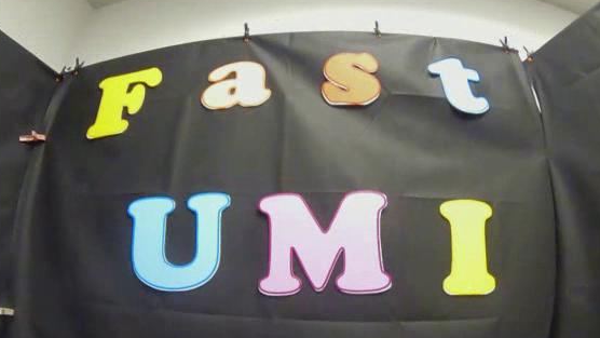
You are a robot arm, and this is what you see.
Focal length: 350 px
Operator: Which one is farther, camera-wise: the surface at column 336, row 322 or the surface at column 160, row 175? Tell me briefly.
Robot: The surface at column 160, row 175 is further.
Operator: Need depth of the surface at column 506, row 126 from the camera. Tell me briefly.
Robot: About 104.6 centimetres.
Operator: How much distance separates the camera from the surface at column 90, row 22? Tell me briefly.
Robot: Somewhere near 166.8 centimetres.
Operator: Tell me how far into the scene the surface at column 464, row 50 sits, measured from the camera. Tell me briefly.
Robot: The surface at column 464, row 50 sits about 121.3 centimetres away.
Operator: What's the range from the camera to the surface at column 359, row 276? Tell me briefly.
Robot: Maybe 85.8 centimetres.
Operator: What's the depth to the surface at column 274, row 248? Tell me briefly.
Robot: I'd say 91.1 centimetres.
